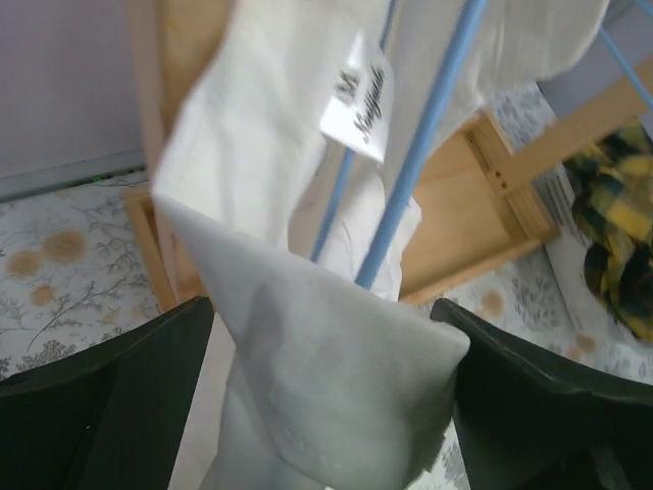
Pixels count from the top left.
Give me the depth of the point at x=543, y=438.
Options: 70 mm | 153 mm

70 mm

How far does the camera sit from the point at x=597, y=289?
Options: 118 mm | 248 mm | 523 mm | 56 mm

523 mm

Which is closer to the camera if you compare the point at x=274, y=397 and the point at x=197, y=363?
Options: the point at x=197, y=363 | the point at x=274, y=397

the point at x=274, y=397

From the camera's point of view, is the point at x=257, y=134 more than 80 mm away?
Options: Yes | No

Yes

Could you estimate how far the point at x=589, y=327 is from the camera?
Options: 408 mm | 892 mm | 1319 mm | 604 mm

604 mm

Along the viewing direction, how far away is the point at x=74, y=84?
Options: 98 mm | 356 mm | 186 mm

356 mm

